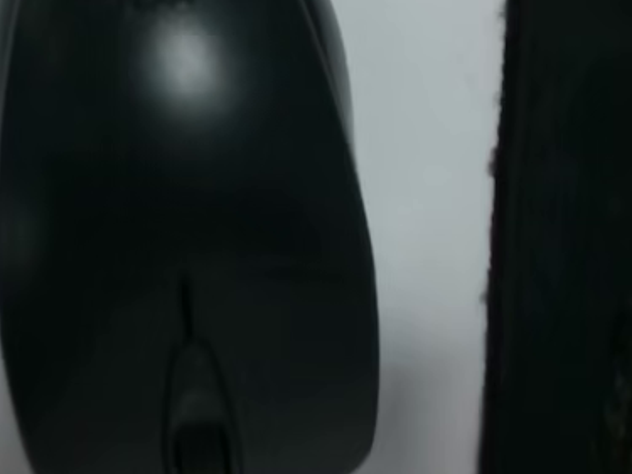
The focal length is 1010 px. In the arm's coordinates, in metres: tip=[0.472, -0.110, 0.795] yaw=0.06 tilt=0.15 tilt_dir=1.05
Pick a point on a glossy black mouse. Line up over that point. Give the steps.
Glossy black mouse: at (187, 294)
Going straight down, the gripper lands at: (197, 296)
Offset right in the picture: about -0.001 m
Offset up in the picture: about 0.001 m
Picture right, in the arm's axes = (cos(yaw), sin(yaw)) = (cos(0.06), sin(0.06)) = (0.998, 0.060)
Picture up, in the arm's axes = (-sin(yaw), cos(yaw)) = (-0.060, 0.998)
Move = offset right * picture right + offset up * picture up = -0.001 * (0.998, 0.060) + 0.001 * (-0.060, 0.998) = (-0.001, 0.001) m
Target = tip + move = (0.472, -0.110) + (-0.001, 0.001) = (0.471, -0.109) m
Length of the move = sqrt((-0.001)^2 + 0.001^2) = 0.001 m
Lined up to begin with (within 0.02 m)? 0.001 < 0.02, so yes
